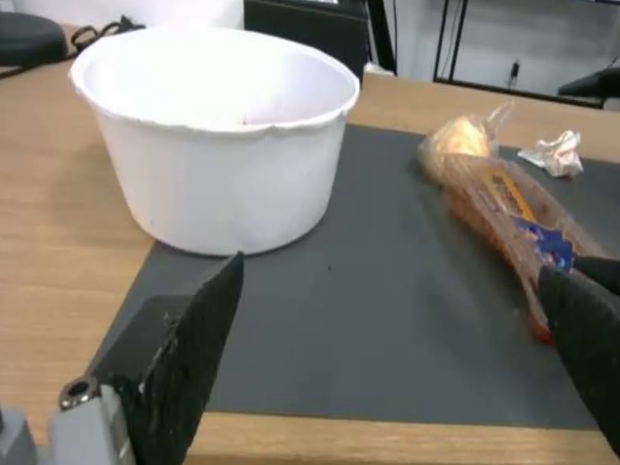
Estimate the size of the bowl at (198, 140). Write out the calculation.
Real size ~ 20.7 cm
Edges: (171, 246), (228, 29)
Size in the image = sqrt((228 - 171)**2 + (246 - 29)**2) = 224 px
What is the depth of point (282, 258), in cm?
32.4
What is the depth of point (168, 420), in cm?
8.4
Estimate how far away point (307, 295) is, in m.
0.299
